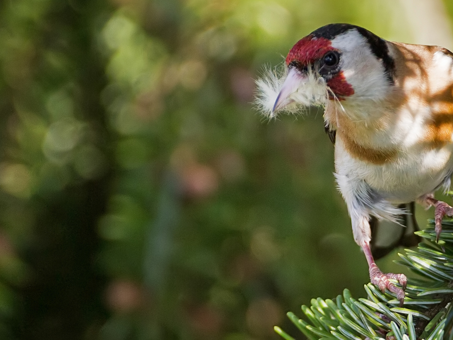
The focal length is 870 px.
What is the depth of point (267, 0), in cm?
32.6
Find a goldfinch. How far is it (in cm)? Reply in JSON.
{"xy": [382, 128], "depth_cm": 27.8}
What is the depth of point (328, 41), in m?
0.270
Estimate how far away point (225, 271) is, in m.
0.341
